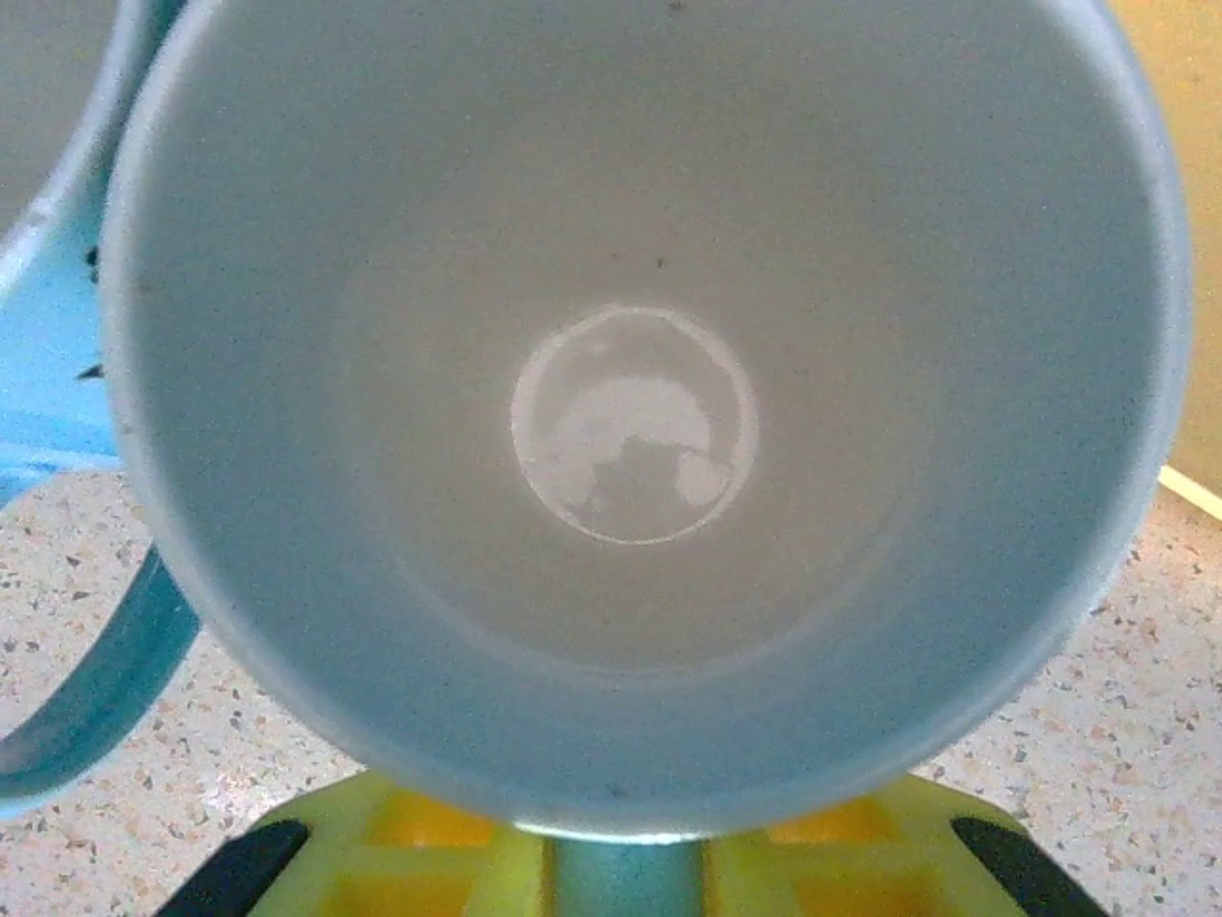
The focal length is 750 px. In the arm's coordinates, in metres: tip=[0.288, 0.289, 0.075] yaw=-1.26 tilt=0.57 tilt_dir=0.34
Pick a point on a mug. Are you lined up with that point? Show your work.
Mug: pixel (646, 402)
Spot straight below the gripper: (625, 743)
Gap right in the image ≈ 0.004 m
Gap up in the image ≈ 0.053 m
Image right, in the arm's axes = (cos(yaw), sin(yaw)) = (cos(-1.26), sin(-1.26)) = (0.306, -0.952)
Image up, in the arm's axes = (-sin(yaw), cos(yaw)) = (0.952, 0.306)
Move = gap right × image right + gap up × image up = 0.004 × (0.306, -0.952) + 0.053 × (0.952, 0.306) = (0.052, 0.012) m
New position = tip + move = (0.288, 0.289) + (0.052, 0.012) = (0.340, 0.301) m
Length of the move = √(0.052² + 0.012²) = 0.053 m
Lined up (within 0.02 m)? 0.053 ≥ 0.02, so no
